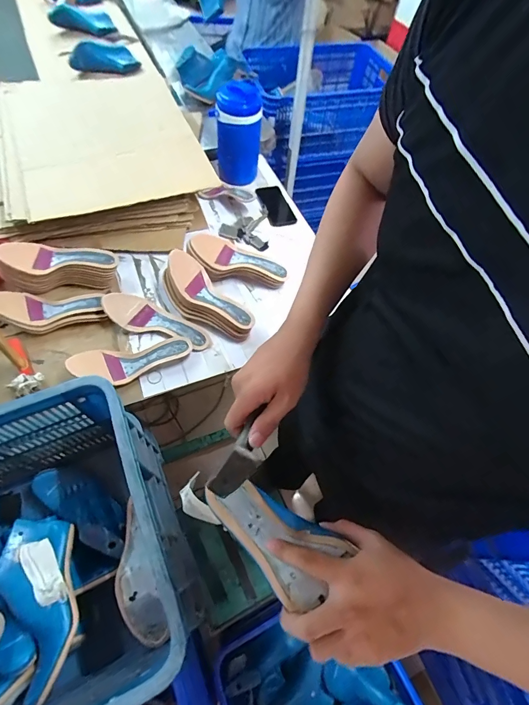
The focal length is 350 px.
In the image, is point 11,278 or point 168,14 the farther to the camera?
point 168,14

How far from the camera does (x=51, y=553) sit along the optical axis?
0.60m

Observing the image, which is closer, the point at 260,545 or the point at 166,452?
the point at 260,545

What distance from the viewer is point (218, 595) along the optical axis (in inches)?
43.84

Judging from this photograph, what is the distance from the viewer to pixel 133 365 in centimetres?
75.7

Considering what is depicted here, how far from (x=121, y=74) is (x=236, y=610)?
6.704 feet

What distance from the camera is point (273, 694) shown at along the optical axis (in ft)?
2.96

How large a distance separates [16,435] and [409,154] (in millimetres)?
699

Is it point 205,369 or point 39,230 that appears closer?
point 205,369

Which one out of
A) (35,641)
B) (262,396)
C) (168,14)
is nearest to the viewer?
(262,396)

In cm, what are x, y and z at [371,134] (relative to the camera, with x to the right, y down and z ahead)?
(13.0, -26.6, 43.0)

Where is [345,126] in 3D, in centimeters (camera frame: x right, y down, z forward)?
(33.9, -94.6, 147.6)

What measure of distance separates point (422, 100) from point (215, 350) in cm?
62.3

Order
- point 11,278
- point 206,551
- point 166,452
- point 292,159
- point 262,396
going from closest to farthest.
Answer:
point 262,396 < point 11,278 < point 206,551 < point 166,452 < point 292,159

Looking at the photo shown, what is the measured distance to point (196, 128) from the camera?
1233 millimetres

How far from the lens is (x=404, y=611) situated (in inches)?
13.18

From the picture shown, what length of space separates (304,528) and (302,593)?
6.6 centimetres

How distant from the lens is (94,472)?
75.7 centimetres

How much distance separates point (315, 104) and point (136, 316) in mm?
1191

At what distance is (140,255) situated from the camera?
93.2 centimetres

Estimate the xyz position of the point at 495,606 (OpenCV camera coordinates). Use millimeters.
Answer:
(210, 231, 322)

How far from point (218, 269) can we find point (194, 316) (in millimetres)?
141

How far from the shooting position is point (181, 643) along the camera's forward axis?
41.9 centimetres
